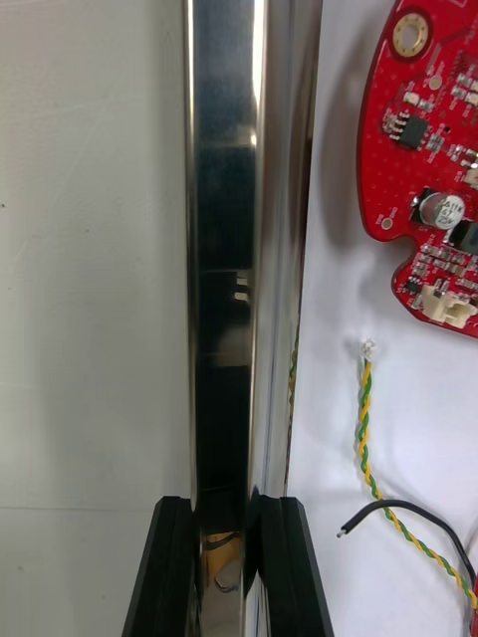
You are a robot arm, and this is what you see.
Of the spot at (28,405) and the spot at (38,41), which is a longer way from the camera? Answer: the spot at (28,405)
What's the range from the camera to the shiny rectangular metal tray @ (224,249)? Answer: about 6.3 cm
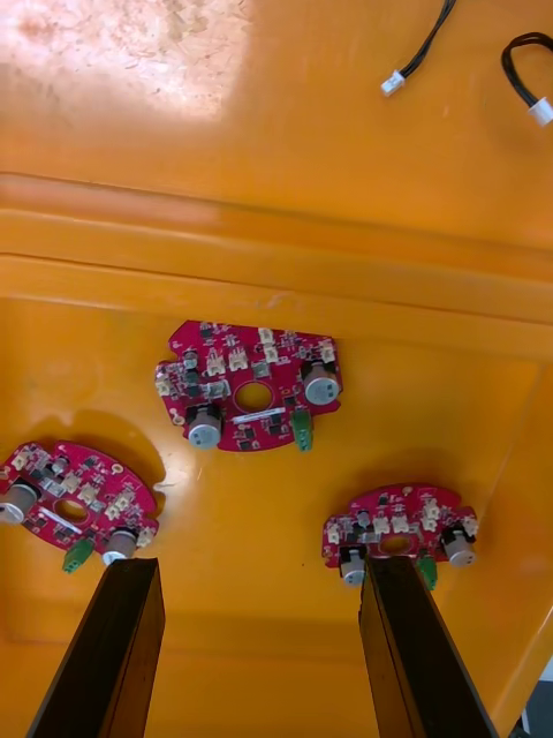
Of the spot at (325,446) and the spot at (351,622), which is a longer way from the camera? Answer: the spot at (351,622)
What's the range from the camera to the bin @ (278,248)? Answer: about 15.0 cm
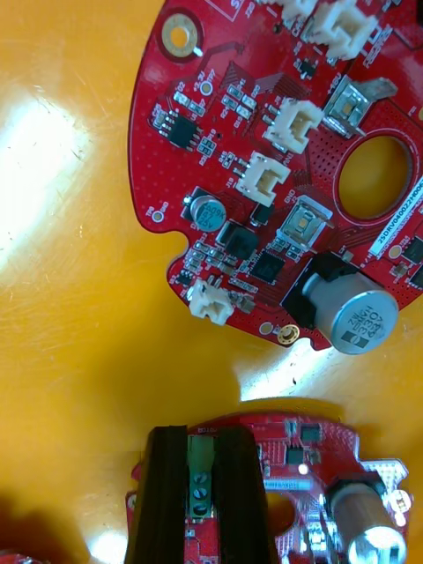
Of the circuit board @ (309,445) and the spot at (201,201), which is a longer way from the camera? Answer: the circuit board @ (309,445)
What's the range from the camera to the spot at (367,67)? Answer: about 6.5 cm
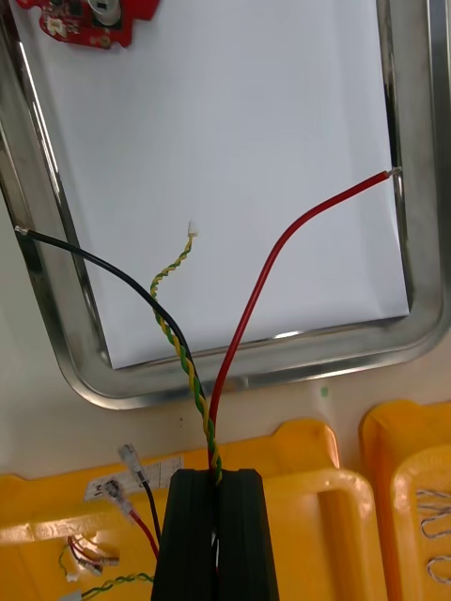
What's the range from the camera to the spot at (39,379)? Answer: about 28.2 cm
